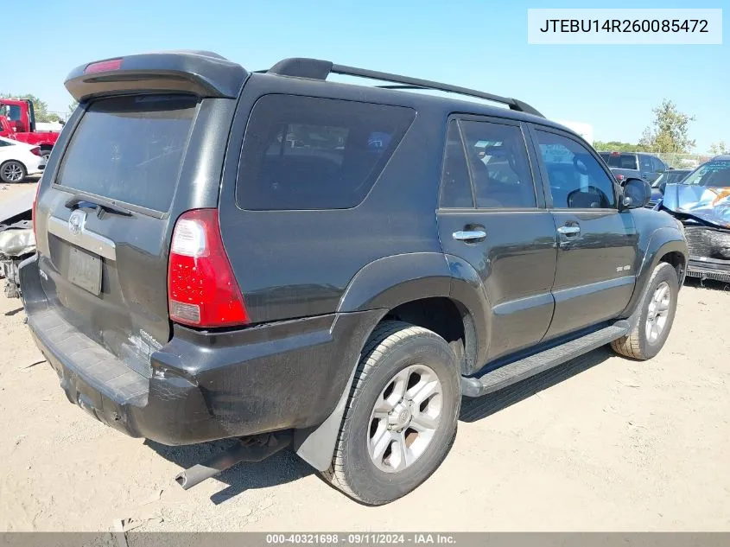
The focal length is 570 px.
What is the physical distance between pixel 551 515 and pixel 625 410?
1.48 metres

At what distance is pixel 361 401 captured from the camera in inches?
98.8

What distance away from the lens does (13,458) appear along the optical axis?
118 inches

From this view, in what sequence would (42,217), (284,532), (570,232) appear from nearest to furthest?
(284,532), (42,217), (570,232)

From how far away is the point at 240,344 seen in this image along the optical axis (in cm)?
212

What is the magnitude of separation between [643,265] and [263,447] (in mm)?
3296

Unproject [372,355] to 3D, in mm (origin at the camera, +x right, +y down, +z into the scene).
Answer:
(35, 366, 2549)

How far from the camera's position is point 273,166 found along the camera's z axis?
225 cm

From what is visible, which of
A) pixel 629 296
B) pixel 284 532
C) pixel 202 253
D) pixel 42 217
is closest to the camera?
pixel 202 253

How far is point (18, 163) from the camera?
711 inches

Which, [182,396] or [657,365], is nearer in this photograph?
[182,396]

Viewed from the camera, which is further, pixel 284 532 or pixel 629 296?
pixel 629 296

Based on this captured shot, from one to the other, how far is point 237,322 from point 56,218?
1.36 metres

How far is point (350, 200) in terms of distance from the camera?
246cm

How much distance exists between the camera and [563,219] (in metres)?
3.60

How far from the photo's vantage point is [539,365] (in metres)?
3.48

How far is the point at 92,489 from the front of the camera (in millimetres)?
2785

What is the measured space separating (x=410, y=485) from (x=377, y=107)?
184 cm

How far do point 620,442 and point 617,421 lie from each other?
0.29m

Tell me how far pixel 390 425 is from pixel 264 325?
924mm

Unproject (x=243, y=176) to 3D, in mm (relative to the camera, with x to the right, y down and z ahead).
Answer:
(-460, -365, 2160)

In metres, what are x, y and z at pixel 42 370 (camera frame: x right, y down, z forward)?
(-2.29, 0.69, 4.06)

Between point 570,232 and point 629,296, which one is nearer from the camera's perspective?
point 570,232
